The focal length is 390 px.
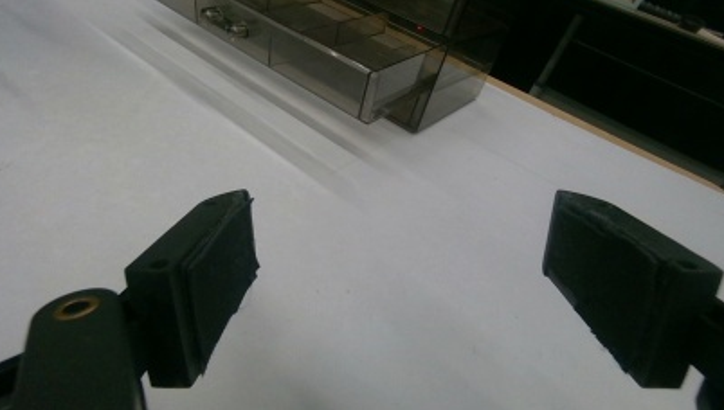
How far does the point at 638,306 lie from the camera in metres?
0.070

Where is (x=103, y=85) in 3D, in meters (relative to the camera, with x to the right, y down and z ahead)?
(-0.156, -0.073, 0.237)

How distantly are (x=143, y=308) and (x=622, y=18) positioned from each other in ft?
4.052

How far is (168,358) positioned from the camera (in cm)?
6.9

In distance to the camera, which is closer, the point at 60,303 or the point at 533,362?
the point at 60,303

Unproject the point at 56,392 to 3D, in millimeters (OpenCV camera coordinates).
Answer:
(-37, 23, 47)

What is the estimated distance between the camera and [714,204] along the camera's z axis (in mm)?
336

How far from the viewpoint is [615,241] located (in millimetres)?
76

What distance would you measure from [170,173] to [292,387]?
122mm

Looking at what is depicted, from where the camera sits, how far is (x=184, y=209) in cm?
17.8

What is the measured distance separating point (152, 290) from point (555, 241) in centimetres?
8.7

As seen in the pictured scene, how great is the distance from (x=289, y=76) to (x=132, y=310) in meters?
0.196

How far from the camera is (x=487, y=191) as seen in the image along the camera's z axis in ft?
0.842

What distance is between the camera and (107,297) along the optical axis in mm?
65

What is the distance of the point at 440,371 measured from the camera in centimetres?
15.0

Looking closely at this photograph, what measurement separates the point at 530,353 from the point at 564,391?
0.018 m

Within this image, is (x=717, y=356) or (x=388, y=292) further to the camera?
(x=388, y=292)

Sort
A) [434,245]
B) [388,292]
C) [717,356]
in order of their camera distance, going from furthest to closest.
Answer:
1. [434,245]
2. [388,292]
3. [717,356]

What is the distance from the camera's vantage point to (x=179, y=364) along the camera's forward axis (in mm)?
69

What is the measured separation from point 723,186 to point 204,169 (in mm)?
1743

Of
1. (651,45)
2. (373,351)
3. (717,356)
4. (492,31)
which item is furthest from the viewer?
(651,45)

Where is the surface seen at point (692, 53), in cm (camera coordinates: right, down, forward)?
(80.0, -36.9, 92.3)

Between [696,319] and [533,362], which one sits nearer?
[696,319]
